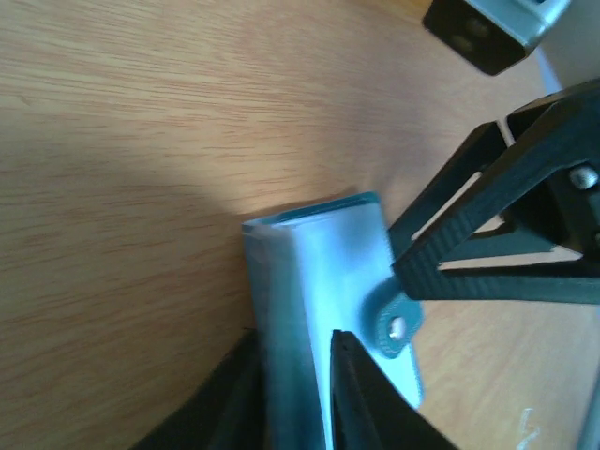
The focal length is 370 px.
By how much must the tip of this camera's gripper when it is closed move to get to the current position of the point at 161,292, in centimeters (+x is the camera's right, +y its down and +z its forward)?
(-4.0, -1.3, 1.1)

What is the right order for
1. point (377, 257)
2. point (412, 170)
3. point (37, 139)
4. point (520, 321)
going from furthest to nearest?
point (520, 321) → point (412, 170) → point (377, 257) → point (37, 139)

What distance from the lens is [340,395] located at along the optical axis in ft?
0.253

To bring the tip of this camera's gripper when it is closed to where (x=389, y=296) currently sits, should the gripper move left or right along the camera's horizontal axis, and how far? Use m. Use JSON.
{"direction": "right", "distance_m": 0.039}

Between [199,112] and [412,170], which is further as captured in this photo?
[412,170]

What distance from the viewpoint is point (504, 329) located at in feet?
0.909

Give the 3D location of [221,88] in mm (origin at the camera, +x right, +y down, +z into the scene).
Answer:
(-27, -48, 133)

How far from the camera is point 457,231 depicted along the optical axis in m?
0.122

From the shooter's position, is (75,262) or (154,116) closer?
(75,262)

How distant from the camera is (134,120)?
0.109 m

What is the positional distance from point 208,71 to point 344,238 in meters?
0.081

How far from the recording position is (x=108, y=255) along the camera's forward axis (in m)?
0.098

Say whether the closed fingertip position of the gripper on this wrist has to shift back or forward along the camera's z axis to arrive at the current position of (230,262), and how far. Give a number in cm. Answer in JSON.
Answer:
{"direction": "forward", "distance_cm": 2.8}

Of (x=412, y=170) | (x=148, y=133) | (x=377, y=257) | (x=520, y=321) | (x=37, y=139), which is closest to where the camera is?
(x=37, y=139)

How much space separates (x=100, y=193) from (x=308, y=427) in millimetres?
85

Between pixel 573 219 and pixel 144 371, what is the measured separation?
14.0 cm

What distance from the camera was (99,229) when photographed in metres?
0.098

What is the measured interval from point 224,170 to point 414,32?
20.2 centimetres

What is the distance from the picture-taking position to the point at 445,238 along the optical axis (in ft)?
0.408

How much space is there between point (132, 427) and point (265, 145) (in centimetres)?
10.1

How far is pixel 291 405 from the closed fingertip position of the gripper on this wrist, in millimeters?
15

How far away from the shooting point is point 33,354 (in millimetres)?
83

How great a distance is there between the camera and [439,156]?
0.814 feet

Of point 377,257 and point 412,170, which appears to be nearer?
point 377,257

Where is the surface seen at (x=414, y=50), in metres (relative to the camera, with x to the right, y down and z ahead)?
(0.081, -0.118, 0.250)

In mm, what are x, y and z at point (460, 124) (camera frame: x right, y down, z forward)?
(127, -76, 284)

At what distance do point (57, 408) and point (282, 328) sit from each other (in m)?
0.058
